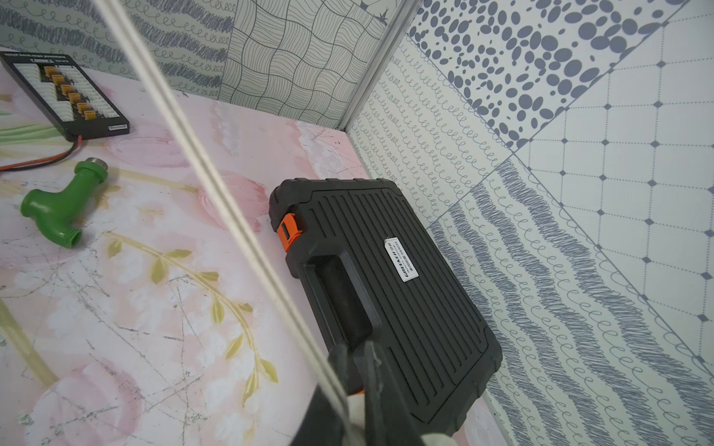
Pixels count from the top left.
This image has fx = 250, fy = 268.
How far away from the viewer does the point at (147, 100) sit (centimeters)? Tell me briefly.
Somewhere near 41.9 cm.
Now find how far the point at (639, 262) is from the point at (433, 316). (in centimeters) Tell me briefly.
Best guess: 26.3 cm.
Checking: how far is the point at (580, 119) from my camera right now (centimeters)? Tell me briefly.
Depth: 35.6 cm.
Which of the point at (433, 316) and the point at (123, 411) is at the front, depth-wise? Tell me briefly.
the point at (123, 411)
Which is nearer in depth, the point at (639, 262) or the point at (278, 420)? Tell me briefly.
The point at (278, 420), I think.
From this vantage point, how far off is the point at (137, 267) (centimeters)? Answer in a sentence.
The camera is 27.9 cm from the point at (137, 267).
